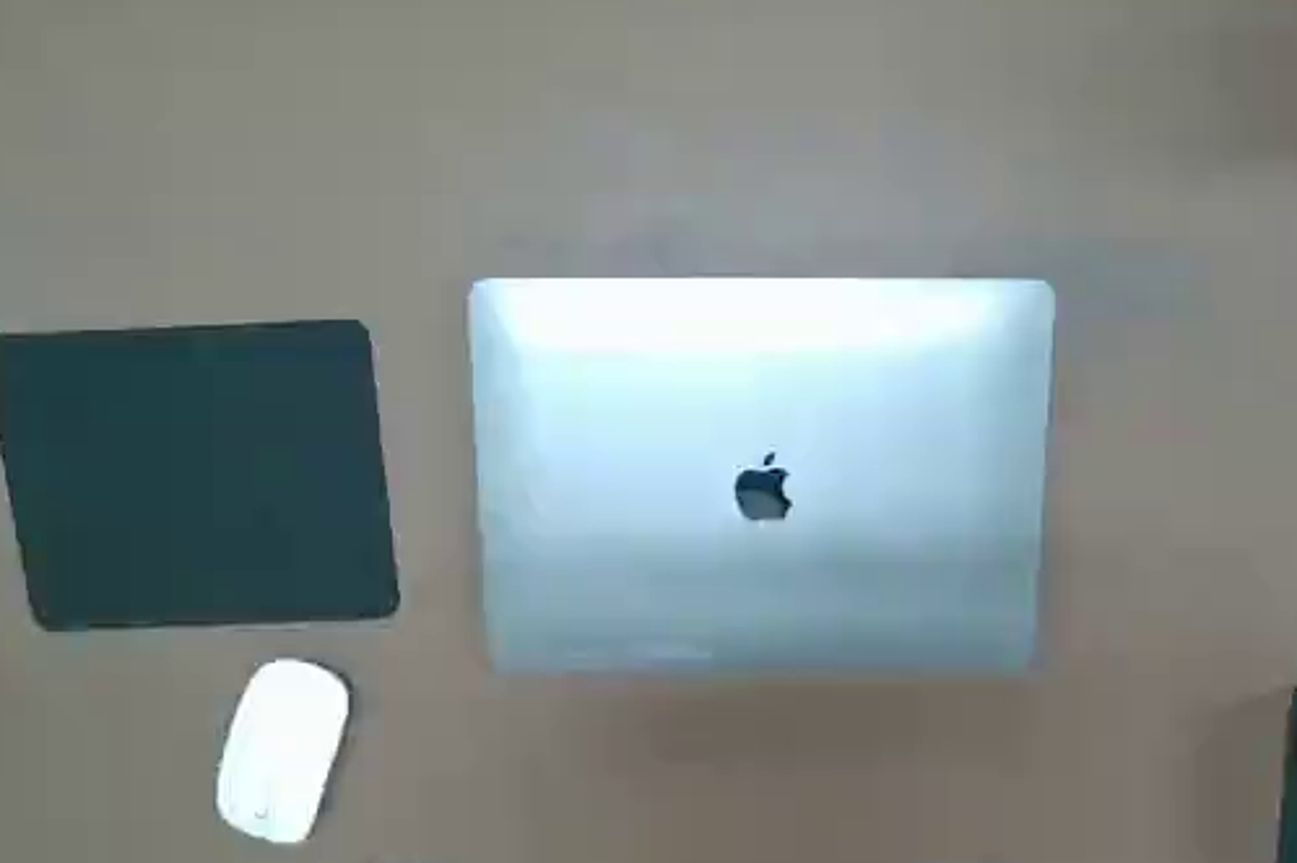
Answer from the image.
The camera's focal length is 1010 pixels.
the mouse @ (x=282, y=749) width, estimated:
6 centimetres
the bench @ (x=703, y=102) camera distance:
51 centimetres
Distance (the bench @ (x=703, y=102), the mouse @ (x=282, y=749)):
42 centimetres
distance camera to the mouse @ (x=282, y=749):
57 centimetres
